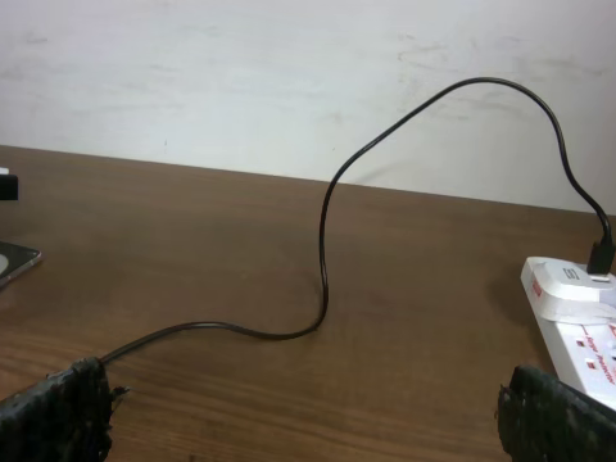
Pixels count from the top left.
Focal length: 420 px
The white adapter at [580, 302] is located 31.2cm from the end effector's fingertips.
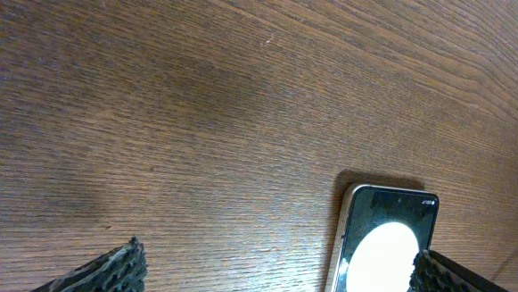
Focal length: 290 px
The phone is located 9.2cm from the end effector's fingertips.
